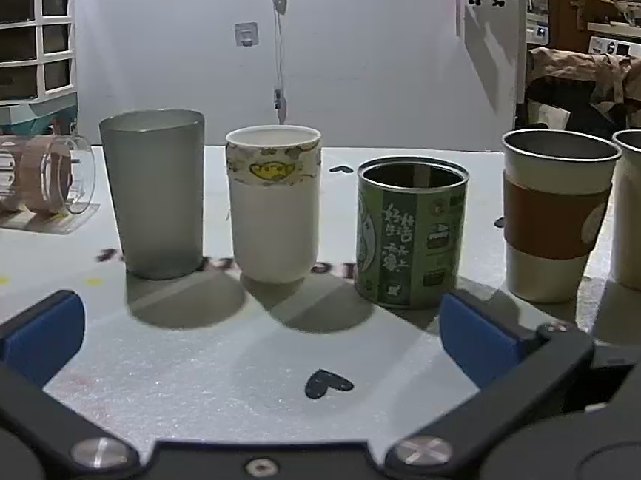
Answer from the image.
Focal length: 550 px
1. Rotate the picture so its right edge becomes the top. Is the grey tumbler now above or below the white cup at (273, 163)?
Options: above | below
below
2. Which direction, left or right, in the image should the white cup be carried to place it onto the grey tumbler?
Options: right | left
left
